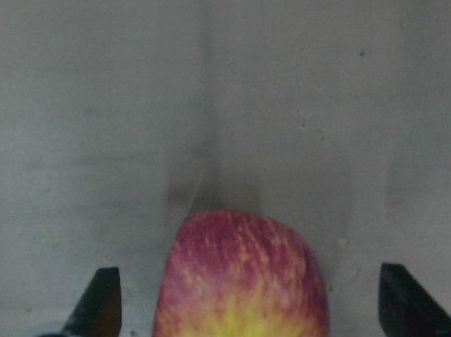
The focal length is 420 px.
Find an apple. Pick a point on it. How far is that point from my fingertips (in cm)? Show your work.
Where the fingertips would meet: at (248, 279), depth ≈ 16.0 cm
Apple: at (241, 282), depth ≈ 11.8 cm
Ahead = object depth - fingertip depth = 11.8 - 16.0 = -4.2 cm
Right of the fingertips ≈ -0.5 cm
Down from the fingertips ≈ -1.5 cm
Straight-line distance = √(ahead² + right² + down²) = √((-4.2)² + (-0.5)² + (-1.5)²) = 4.5 cm
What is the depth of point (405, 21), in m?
0.162
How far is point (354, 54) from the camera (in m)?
0.164
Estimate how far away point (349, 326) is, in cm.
17.2
